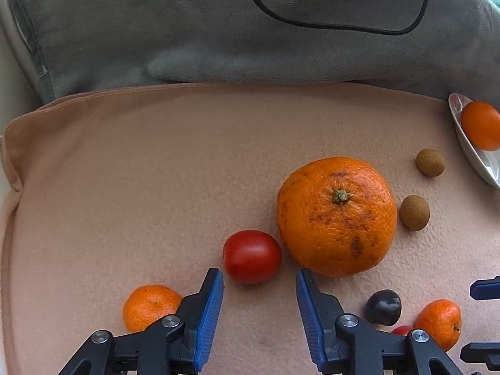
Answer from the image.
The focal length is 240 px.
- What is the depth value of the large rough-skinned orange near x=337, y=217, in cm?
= 11.2
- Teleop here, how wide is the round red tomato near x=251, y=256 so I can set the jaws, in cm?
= 3.2
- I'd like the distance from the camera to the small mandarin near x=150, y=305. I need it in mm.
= 104
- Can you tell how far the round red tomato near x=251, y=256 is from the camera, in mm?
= 123
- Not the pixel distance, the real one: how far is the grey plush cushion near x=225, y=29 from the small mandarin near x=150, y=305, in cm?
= 19.5
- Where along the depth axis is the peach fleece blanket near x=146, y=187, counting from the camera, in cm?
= 15.3
